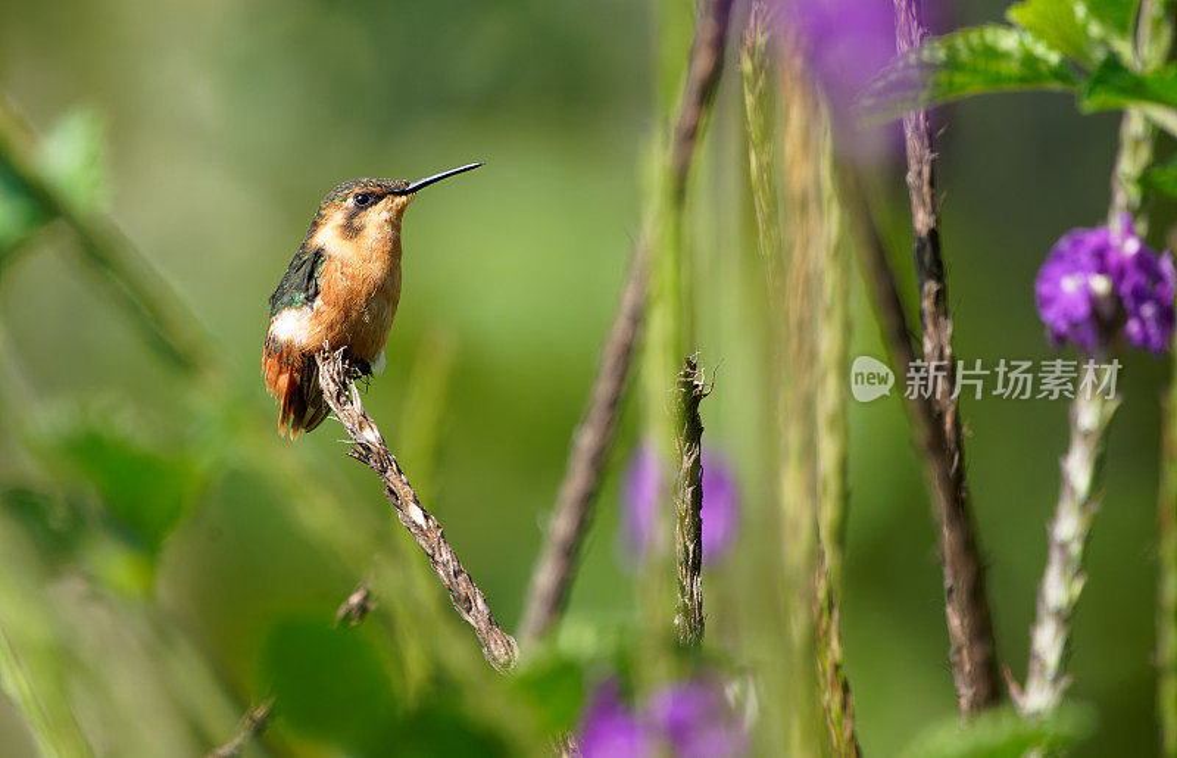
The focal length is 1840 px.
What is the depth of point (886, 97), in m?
0.375
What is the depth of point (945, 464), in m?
0.353
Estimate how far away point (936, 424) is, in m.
0.355
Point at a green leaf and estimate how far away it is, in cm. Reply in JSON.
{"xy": [967, 69], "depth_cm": 39.1}
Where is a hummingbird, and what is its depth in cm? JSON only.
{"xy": [339, 293], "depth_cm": 42.3}
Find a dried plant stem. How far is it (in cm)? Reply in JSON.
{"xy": [587, 459], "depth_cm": 38.9}
